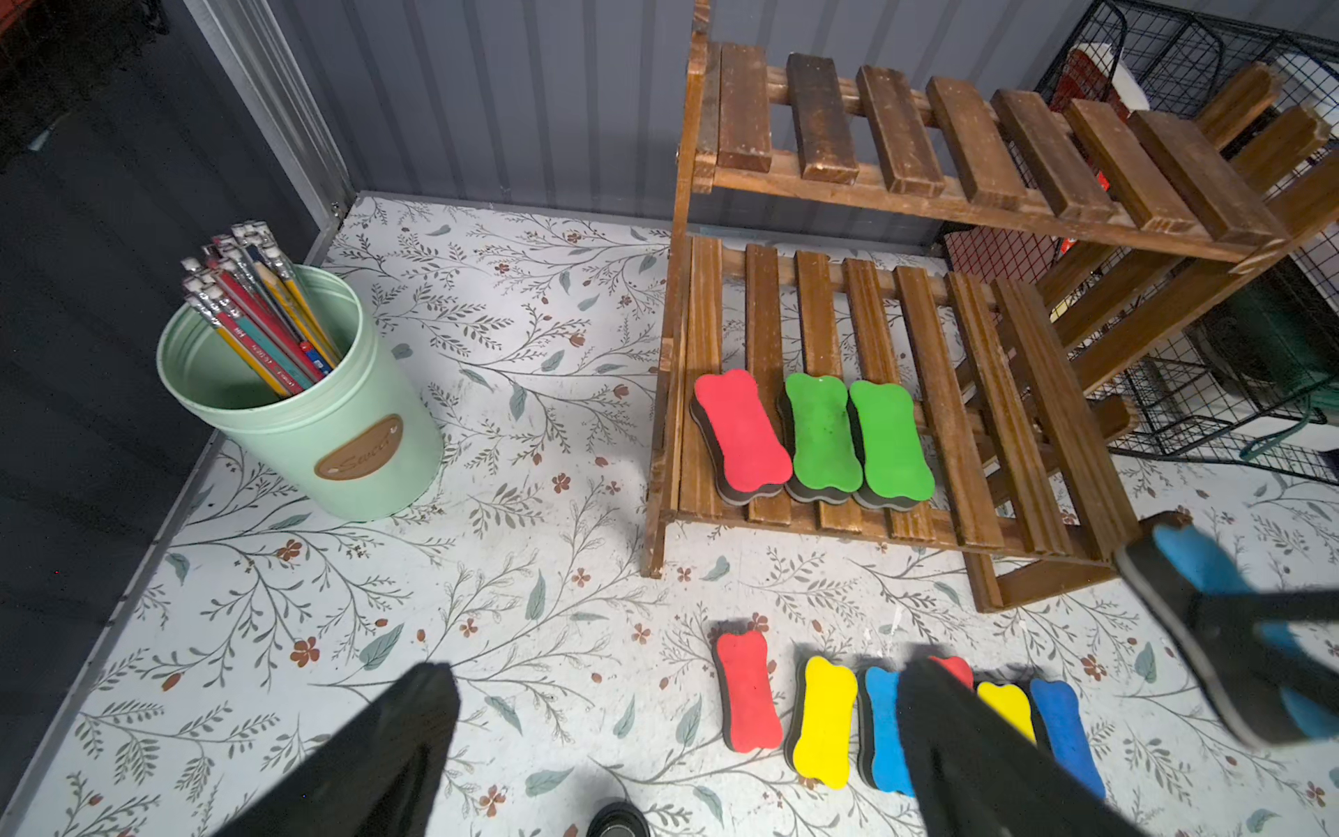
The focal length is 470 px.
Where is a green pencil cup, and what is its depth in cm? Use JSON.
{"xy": [351, 440], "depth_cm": 30.0}
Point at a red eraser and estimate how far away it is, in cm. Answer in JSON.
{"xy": [741, 649], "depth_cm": 34.2}
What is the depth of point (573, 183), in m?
0.590
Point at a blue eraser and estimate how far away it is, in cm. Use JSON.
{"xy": [1053, 695], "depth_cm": 34.7}
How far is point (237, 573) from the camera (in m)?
0.350
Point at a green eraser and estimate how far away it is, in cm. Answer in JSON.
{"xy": [899, 478], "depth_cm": 25.3}
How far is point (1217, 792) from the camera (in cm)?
34.6
